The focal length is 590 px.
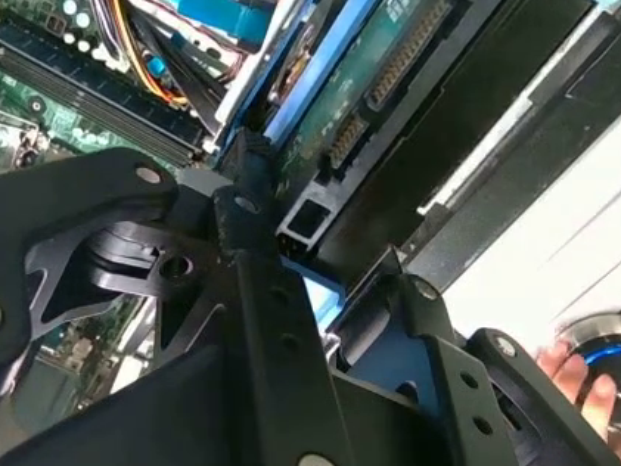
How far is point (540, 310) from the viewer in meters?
0.450

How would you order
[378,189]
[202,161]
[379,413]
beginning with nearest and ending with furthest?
[379,413]
[378,189]
[202,161]

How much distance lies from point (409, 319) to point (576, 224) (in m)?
0.338

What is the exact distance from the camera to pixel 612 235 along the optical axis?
412 millimetres

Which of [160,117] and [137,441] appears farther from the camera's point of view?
[160,117]

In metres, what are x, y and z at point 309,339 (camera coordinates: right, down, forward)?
(0.000, 0.015, 0.084)

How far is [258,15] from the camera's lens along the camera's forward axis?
14.7cm

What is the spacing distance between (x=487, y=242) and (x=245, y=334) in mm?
148

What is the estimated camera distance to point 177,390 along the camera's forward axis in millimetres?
73

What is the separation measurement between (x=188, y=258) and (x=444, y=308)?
5.5 cm

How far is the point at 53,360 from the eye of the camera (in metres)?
0.422

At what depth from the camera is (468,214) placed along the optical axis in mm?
204

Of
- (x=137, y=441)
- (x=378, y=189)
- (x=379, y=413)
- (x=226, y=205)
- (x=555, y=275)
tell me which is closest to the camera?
(x=137, y=441)

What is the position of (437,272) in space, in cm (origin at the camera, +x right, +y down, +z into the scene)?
(4.6, 1.4, 21.6)

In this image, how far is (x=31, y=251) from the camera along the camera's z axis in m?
0.077

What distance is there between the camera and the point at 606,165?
1.262 feet

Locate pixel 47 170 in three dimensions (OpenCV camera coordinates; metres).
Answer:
(-0.043, -0.010, 0.092)

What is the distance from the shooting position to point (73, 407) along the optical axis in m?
0.400

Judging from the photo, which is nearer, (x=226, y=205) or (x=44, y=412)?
(x=226, y=205)

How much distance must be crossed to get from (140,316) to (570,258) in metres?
0.296

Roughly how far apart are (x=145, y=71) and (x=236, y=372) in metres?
0.253

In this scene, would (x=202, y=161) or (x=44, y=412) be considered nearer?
(x=202, y=161)

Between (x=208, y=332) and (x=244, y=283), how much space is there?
0.011 metres
